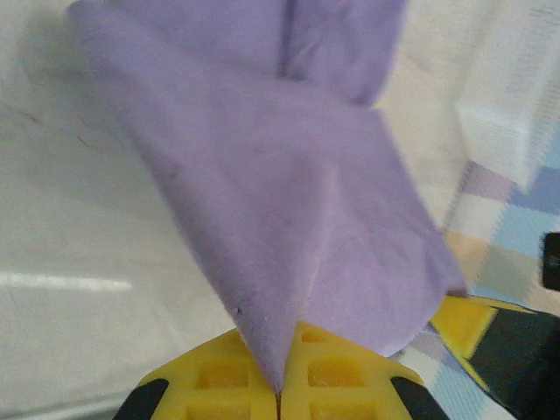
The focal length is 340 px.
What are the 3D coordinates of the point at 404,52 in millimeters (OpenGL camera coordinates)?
(138, 169, -362)

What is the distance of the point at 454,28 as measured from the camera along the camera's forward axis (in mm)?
434

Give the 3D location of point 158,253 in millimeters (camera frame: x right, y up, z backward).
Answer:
(-73, -27, -216)

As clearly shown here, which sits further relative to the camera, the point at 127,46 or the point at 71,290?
the point at 71,290

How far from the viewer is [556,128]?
658 millimetres

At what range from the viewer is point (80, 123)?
163 millimetres

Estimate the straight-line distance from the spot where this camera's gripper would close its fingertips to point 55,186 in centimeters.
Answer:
13.5

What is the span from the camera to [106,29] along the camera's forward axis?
0.148 meters

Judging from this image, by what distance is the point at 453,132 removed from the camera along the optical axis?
0.547m

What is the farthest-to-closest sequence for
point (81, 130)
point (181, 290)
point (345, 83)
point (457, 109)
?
point (457, 109) → point (345, 83) → point (181, 290) → point (81, 130)

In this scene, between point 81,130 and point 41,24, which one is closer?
point 41,24

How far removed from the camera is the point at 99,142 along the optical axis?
6.74 inches

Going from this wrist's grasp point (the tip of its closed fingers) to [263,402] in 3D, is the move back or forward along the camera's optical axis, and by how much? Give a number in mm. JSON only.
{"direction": "back", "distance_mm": 36}

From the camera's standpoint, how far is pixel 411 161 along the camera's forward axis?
18.09 inches

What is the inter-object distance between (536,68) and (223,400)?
1.740ft

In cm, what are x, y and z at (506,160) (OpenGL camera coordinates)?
(35.3, 7.7, -52.0)

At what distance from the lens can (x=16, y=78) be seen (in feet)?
0.462

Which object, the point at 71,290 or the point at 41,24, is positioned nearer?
the point at 41,24

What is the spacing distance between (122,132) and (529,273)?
2.413ft

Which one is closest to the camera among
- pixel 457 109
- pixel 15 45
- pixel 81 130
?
pixel 15 45

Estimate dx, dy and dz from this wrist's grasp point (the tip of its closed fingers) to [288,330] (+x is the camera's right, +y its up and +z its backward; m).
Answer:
(0.002, 0.007, 0.011)

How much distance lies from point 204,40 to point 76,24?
65mm

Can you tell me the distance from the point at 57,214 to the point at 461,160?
0.643m

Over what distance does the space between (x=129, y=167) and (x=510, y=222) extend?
2.388ft

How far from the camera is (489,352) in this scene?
200 millimetres

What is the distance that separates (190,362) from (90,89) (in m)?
0.146

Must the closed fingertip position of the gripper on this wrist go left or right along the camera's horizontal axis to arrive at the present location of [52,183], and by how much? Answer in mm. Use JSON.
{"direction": "left", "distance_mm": 107}
